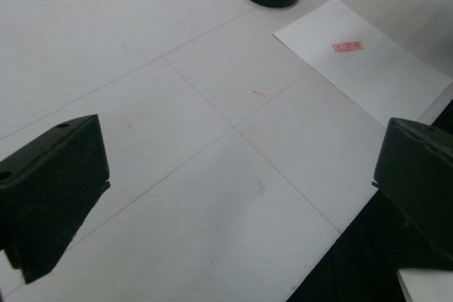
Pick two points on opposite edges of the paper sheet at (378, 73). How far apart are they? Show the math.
Real size ≈ 14.9 cm
Edges: (304, 17), (427, 109)
Size in the image = sqrt((427 - 304)^2 + (109 - 17)^2) = 154 px
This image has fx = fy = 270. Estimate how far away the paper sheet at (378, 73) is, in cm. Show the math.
Distance from the camera = focal length * real size / size in the image = 270 * 14.9 / 154 = 26.1 cm
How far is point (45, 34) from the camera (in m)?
0.232
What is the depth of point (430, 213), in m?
0.070
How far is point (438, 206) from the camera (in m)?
0.068
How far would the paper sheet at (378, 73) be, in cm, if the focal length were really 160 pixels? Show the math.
Distance from the camera = focal length * real size / size in the image = 160 * 14.9 / 154 = 15.5 cm
